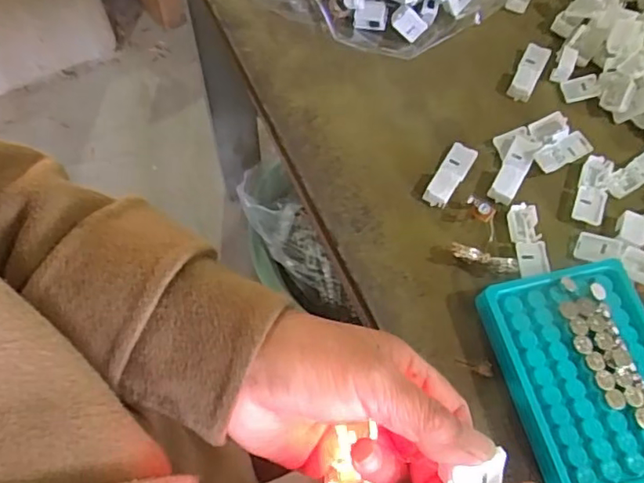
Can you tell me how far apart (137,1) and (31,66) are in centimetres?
30.0

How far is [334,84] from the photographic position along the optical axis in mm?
441

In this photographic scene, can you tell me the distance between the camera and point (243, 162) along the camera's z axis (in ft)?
3.537

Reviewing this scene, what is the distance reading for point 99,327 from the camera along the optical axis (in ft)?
0.785

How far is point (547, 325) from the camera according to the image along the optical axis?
13.61 inches

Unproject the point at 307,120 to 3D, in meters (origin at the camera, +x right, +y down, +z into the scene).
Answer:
(-0.011, -0.092, 0.430)

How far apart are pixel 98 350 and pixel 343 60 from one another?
12.03 inches

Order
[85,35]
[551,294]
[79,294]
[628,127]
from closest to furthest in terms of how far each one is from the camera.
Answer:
[79,294]
[551,294]
[628,127]
[85,35]

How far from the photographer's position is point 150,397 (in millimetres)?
251

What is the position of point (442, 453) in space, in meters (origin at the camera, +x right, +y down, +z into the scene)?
(0.049, 0.087, 0.232)

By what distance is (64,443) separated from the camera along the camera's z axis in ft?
0.662

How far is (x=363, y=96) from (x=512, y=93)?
0.386ft

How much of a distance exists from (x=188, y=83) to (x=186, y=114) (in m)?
0.075

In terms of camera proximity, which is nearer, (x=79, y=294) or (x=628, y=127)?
(x=79, y=294)

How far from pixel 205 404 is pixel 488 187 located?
26.1cm

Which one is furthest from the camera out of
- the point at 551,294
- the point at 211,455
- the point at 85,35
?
the point at 85,35

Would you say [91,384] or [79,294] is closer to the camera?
[91,384]

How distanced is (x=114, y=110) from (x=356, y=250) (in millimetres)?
1072

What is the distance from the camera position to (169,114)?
4.218ft

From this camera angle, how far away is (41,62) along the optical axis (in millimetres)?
1227

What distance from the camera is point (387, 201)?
1.322 feet

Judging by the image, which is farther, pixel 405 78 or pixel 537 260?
pixel 405 78

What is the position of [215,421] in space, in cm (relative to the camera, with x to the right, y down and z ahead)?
(-4.5, 7.6, 23.8)
